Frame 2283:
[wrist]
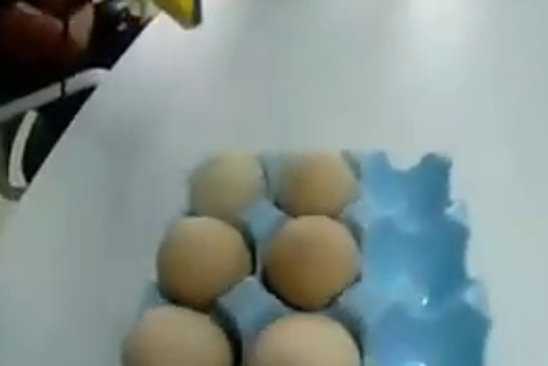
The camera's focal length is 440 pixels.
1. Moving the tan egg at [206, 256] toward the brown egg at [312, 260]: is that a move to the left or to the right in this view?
right
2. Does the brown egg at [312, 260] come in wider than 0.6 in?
yes
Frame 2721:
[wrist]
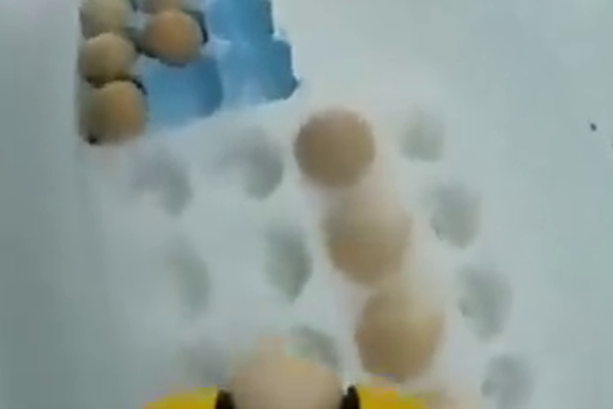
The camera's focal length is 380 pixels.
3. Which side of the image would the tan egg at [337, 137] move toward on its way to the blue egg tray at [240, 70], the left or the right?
left
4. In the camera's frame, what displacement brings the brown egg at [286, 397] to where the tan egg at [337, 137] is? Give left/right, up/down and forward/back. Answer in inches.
right by 1.0 in, up by 3.5 in, forward by 3.7 in
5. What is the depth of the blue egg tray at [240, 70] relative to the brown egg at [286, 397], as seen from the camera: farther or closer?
farther
